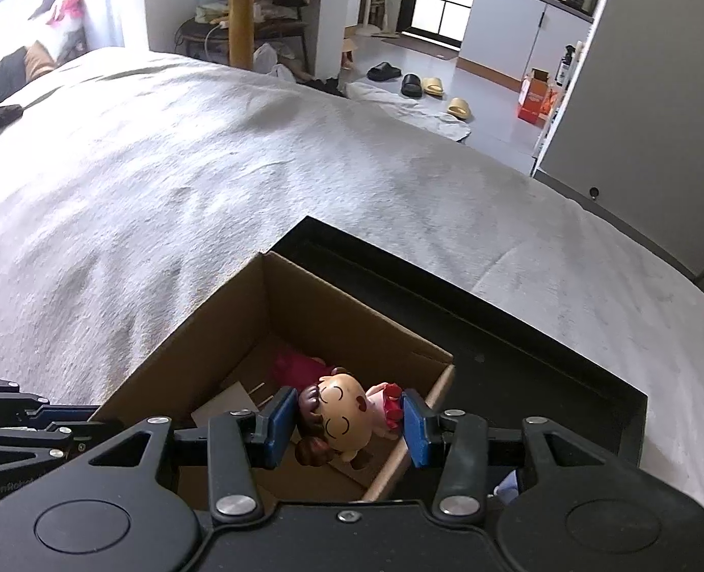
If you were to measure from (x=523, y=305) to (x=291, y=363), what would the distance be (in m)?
0.286

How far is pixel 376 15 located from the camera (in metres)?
2.680

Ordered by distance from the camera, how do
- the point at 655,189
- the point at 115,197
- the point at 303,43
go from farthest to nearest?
the point at 303,43, the point at 655,189, the point at 115,197

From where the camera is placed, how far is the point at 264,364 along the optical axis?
30.6 cm

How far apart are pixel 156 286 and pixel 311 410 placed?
310 mm

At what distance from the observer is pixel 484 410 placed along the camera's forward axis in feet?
1.040

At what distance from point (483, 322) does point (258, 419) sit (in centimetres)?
31.0

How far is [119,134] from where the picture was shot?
57.5cm

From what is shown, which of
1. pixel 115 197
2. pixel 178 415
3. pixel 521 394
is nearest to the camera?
pixel 178 415

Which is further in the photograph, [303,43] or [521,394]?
[303,43]

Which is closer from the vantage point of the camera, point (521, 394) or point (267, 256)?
point (267, 256)

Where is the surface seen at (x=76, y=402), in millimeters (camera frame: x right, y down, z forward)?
(-258, 105, 274)

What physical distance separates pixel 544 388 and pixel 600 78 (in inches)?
53.00

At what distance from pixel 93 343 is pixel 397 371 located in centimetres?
29.7

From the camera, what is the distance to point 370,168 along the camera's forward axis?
0.549 meters

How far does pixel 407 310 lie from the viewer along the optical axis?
1.236 feet

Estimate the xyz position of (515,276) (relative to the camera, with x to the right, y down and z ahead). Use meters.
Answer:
(0.205, -0.014, 0.447)

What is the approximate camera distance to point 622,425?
31.2 centimetres

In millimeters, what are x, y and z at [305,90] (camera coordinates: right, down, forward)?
(-95, -409, 713)

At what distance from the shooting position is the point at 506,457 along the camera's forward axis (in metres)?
0.084

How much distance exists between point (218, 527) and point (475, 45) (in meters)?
2.951

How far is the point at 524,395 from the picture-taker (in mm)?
330

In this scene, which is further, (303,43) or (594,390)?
(303,43)
